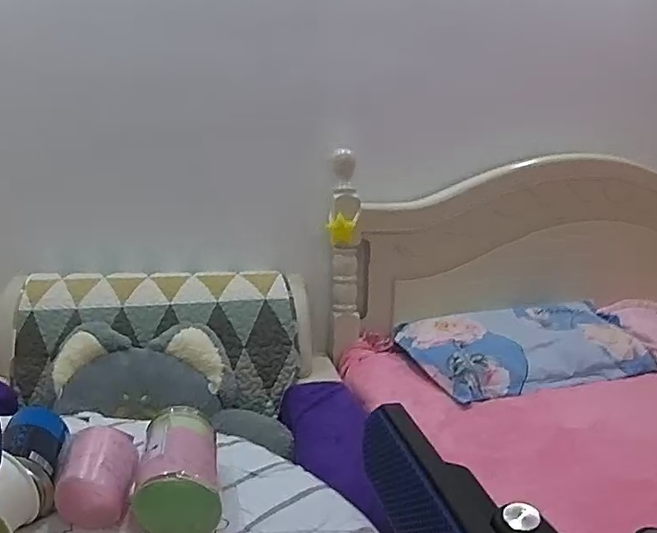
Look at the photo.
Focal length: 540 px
Q: When you look at this photo, can you tell me which of the two, point (154, 22) or point (524, 36), is positioned farther away from the camera that took it?
A: Point (524, 36)
Q: Let me know the depth of point (70, 82). (Unit: meters)
A: 1.22 m
Q: Can you tell how far point (530, 420) is from the camera (meters)?
A: 0.96 m
Q: What depth would a depth sensor at the camera report for point (626, 300) (meters)?
A: 1.62 m
Q: What distance separates point (523, 295) from the camera (meters)?
A: 1.52 m
Q: Distance of point (434, 174) from the lens (meters)?
A: 1.44 m
Q: Find the real distance, not the image one, between point (70, 82) and point (154, 22). (Unit: meters)
A: 0.27 m
